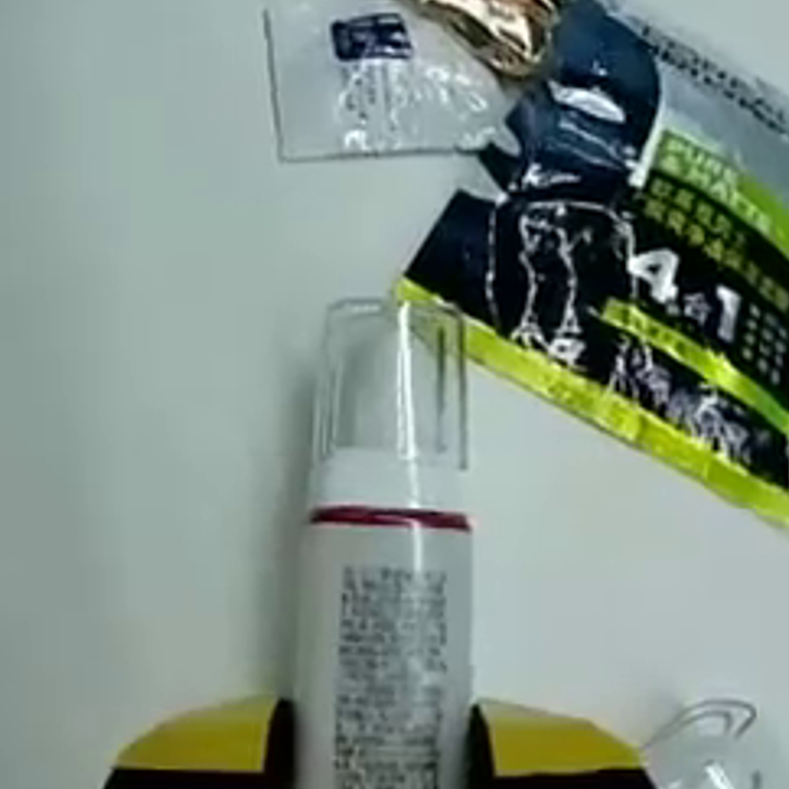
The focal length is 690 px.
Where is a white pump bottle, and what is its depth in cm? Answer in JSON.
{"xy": [383, 601], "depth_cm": 10.6}
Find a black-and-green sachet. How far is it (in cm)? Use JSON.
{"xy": [669, 242], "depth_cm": 16.8}
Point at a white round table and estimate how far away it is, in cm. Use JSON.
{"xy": [1, 340], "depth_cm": 14.0}
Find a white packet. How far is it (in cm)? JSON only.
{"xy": [376, 83], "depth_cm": 17.6}
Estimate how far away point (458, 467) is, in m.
0.123
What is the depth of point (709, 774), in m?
0.105
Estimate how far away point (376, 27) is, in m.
0.183
